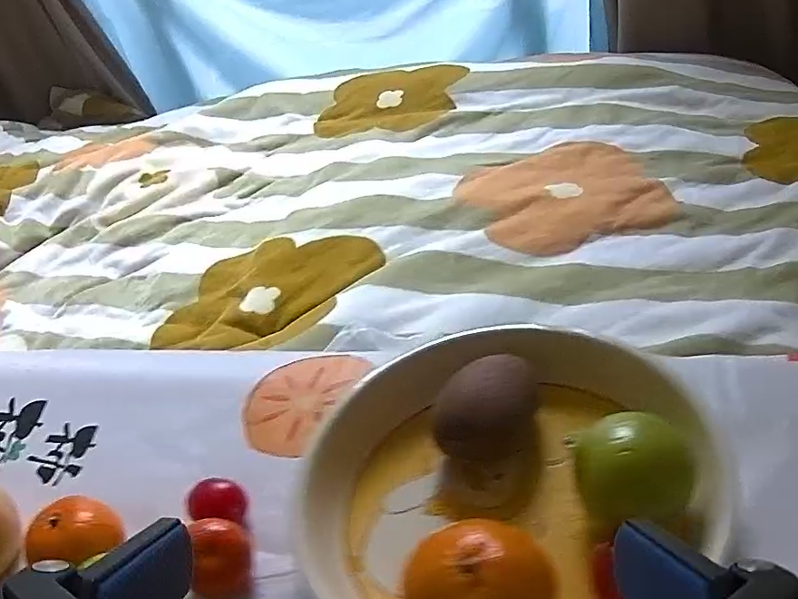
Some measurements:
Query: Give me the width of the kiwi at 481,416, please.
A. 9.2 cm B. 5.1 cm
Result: B.
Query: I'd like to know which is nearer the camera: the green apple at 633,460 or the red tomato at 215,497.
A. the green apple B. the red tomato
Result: A.
